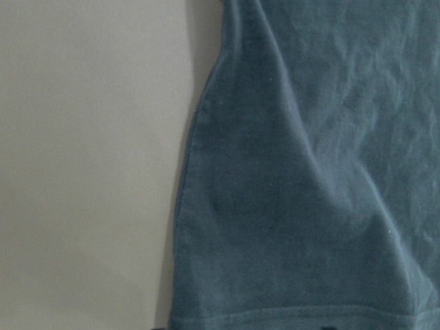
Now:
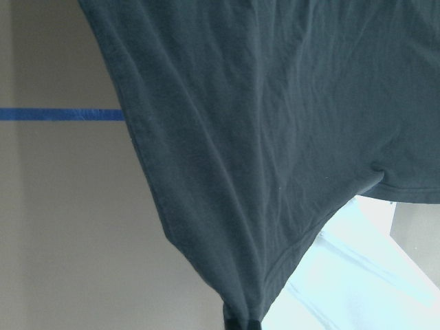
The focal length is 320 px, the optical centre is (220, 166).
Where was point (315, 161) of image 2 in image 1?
out of view
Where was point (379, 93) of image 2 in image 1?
out of view
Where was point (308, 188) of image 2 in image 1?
out of view
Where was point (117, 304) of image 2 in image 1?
out of view
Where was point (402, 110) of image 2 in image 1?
out of view
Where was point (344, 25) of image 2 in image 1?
out of view
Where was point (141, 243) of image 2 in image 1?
out of view
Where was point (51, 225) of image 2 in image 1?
out of view
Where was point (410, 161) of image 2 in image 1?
out of view
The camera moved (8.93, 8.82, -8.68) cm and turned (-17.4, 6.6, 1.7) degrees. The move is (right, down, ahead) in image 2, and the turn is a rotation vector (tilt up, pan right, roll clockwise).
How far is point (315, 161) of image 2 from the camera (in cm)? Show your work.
In image 1: out of view, so can't triangulate
Depth ≈ 33.0 cm
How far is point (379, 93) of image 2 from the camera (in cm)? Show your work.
In image 1: out of view, so can't triangulate
Depth ≈ 38.3 cm
